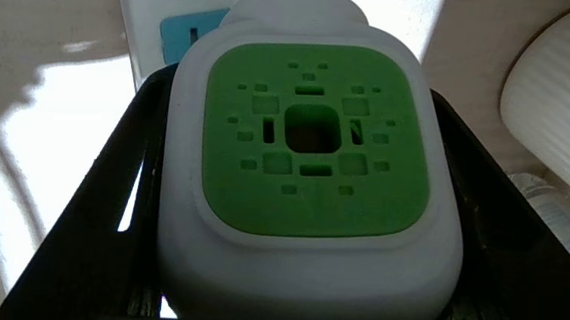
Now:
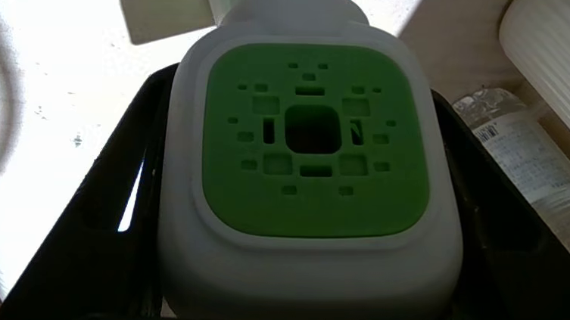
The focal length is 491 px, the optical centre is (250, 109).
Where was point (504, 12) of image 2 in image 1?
[501, 96]
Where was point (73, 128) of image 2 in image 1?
hidden
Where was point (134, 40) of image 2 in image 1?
hidden
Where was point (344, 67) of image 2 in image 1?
on the gripper
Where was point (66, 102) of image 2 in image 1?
hidden
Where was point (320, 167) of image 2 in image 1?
on the gripper
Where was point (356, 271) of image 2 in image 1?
moved
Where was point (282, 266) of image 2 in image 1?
moved
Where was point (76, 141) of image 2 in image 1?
hidden
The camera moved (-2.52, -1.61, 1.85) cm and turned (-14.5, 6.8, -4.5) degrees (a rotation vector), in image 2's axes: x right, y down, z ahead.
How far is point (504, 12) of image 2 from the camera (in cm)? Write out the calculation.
Match in image 1: (501, 96)
Lens distortion: small
Without the rotation = (501, 96) rotated by (14.5, -6.8, 4.5) degrees = (443, -10)
Parallax in x = 443 − 504 = -61 px
Pixels from centre = 443 − 250 = 193 px
Depth = (focal length × move right − pixels from centre × move ahead) / parallax = (491 × (-2.52) − 193 × 1.85) / (-61) = (-1237.32 − 357.05) / (-61) = -1594.37 / (-61) = 26.1 cm
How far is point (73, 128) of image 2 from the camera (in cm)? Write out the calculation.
Match in image 1: hidden, so can't triangulate
Depth ≈ 21.8 cm
